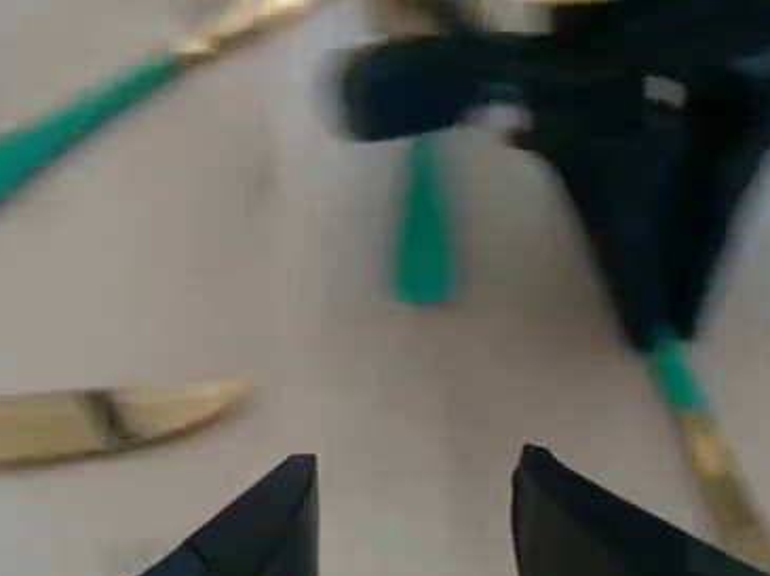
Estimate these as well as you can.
In image terms, is the gold blade at column 728, row 501 left of the end effector?
(A) No (B) Yes
Answer: A
Relative to the claw's center line in the wrist camera, how far up or down is the gold blade at column 728, row 501?
(A) 45 millimetres down (B) 45 millimetres up
Answer: A
Along the approach axis, how far is the gold blade at column 728, row 501 ahead of the jaws?
(A) 137 millimetres (B) 74 millimetres
Answer: B
